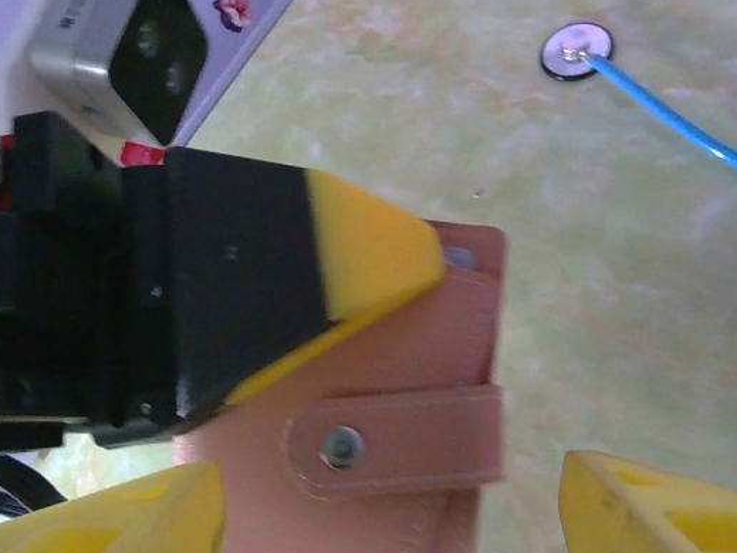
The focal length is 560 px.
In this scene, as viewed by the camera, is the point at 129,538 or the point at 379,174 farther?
the point at 379,174

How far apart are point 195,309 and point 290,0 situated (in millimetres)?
486

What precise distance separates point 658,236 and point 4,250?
0.298 meters

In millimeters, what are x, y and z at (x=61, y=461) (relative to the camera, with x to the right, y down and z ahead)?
(-229, 138, 417)

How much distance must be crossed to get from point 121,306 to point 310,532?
69mm

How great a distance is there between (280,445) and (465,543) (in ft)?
0.161

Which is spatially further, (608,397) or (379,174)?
(379,174)

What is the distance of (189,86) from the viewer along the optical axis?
177 millimetres

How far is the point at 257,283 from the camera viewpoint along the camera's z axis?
0.117m

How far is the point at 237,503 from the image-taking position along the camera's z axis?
134 millimetres

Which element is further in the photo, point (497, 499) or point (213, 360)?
point (497, 499)

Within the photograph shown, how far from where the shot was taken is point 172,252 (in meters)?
0.119

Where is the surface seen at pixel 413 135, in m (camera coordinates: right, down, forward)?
(0.032, -0.100, 0.390)

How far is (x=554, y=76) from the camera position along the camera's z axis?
0.358m

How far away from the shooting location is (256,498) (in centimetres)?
13.3

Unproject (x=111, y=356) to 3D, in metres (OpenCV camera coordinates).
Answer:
(-0.056, 0.017, 0.122)

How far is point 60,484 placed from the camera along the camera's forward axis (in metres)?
0.409

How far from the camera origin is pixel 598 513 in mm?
78

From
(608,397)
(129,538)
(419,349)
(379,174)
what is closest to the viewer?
(129,538)

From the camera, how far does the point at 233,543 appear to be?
5.26 inches

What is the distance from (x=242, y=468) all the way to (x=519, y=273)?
227 mm

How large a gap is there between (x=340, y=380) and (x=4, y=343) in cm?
7.0

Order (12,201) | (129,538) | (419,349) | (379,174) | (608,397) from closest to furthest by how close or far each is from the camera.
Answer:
(129,538) < (12,201) < (419,349) < (608,397) < (379,174)
